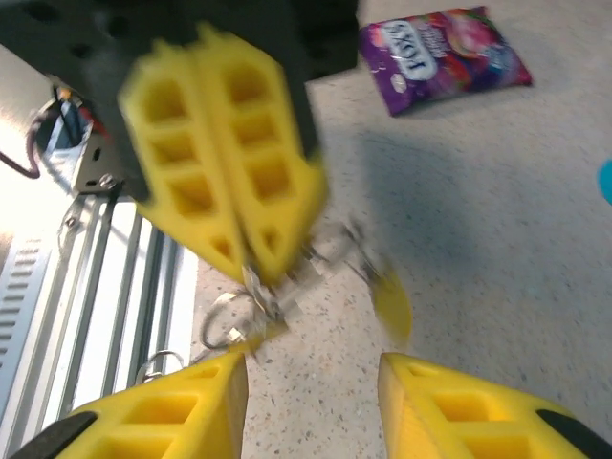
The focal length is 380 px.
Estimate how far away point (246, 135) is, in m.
0.095
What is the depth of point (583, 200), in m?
0.348
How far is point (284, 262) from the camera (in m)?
0.099
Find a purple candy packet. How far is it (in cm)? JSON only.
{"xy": [441, 54], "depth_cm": 40.0}
